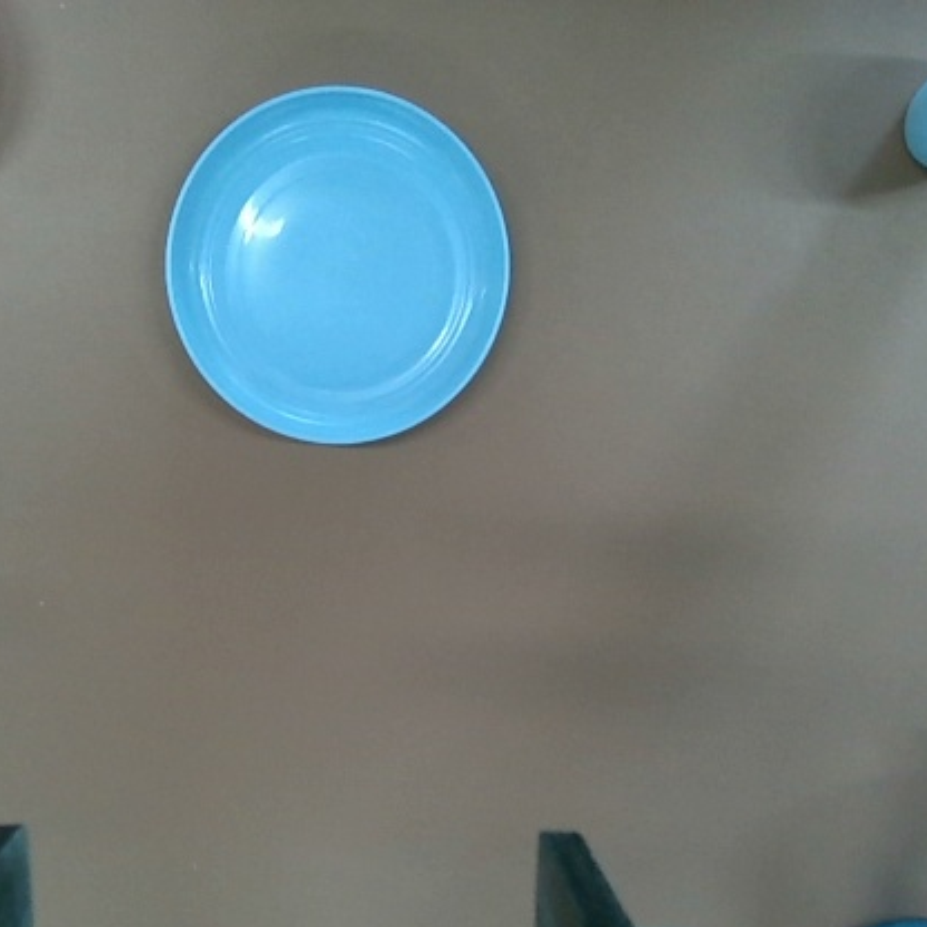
**How far do the arm's fingertips sit from the blue plate at (x=339, y=261)? (in cm) Digits only.**
41.9

